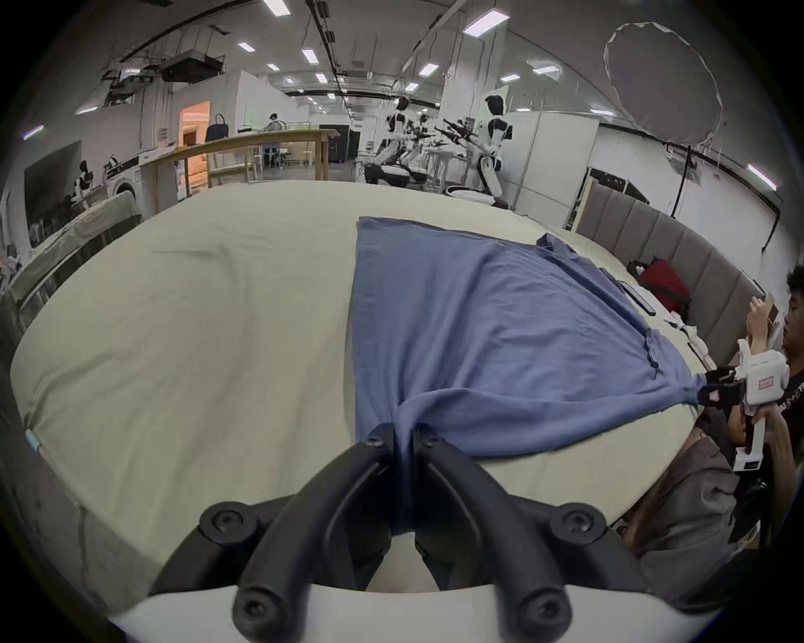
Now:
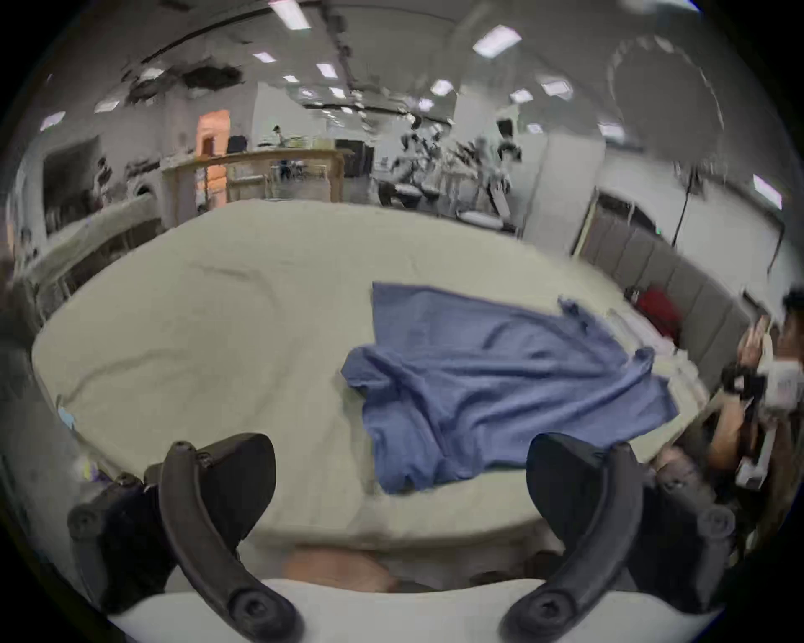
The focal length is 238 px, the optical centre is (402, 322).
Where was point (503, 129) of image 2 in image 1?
[493, 105]
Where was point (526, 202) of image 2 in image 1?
[518, 180]
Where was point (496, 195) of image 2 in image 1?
[486, 172]
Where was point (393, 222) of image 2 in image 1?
[379, 189]
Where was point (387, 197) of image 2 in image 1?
[374, 180]
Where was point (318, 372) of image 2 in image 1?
[283, 350]
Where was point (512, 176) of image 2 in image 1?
[503, 155]
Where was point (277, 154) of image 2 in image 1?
[258, 138]
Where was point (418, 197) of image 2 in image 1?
[406, 178]
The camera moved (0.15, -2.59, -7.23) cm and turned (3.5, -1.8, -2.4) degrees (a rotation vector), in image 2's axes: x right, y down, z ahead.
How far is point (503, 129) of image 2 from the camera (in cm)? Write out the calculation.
Match in image 1: (493, 105)
Lens distortion: too large to triangulate
Estimated depth: about 188.3 cm
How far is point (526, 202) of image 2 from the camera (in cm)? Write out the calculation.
Match in image 1: (518, 180)
Lens distortion: too large to triangulate
Estimated depth: about 299.1 cm
